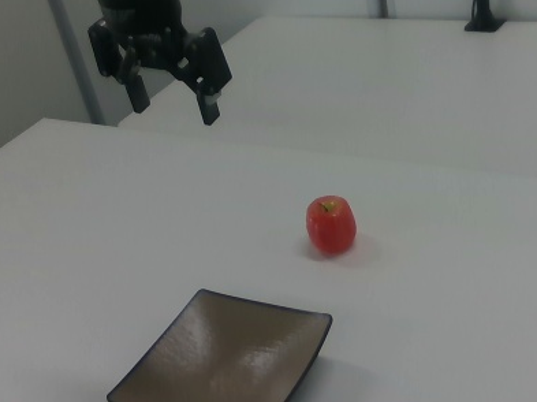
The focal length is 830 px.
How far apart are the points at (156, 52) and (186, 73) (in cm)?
3.5
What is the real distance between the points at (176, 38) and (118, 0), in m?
0.067
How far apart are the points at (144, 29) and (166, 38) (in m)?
0.029
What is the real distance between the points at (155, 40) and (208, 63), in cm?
6.0
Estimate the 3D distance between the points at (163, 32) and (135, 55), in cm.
4.5
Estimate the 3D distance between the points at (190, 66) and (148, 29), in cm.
6.2
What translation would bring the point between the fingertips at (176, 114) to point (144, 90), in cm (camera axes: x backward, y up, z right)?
-1.2, 2.6, -3.8
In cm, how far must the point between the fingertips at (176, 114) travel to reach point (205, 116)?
5.0
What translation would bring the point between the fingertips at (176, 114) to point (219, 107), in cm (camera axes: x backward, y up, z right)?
3.1, 0.4, 4.9
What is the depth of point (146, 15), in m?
0.774
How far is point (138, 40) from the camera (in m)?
0.823
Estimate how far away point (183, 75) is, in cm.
81.8
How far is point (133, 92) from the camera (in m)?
0.883
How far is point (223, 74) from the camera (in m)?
0.826
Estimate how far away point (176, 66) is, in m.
0.817
